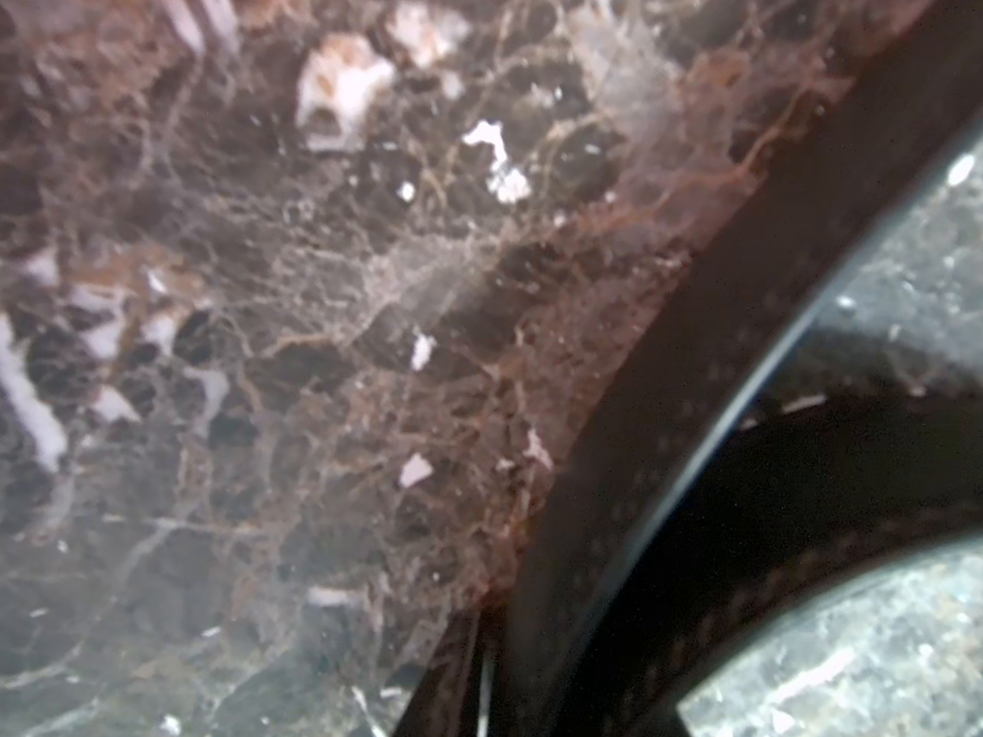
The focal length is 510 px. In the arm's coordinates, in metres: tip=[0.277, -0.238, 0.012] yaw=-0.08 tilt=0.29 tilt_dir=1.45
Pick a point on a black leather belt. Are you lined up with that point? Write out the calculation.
Black leather belt: at (640, 608)
Spot straight below the gripper: (535, 633)
Error right in the picture ≈ 0.014 m
Error up in the picture ≈ 0.022 m
Picture right, in the arm's axes = (cos(yaw), sin(yaw)) = (cos(-0.08), sin(-0.08)) = (0.997, -0.080)
Picture up, in the arm's axes = (-sin(yaw), cos(yaw)) = (0.080, 0.997)
Move = error right · picture right + error up · picture up = 0.014 · (0.997, -0.080) + 0.022 · (0.080, 0.997) = (0.016, 0.021) m
Target = tip + move = (0.277, -0.238) + (0.016, 0.021) = (0.293, -0.217) m
Distance to move = √(0.016² + 0.021²) = 0.026 m
Lined up (within 0.02 m)? 0.026 ≥ 0.02, so no
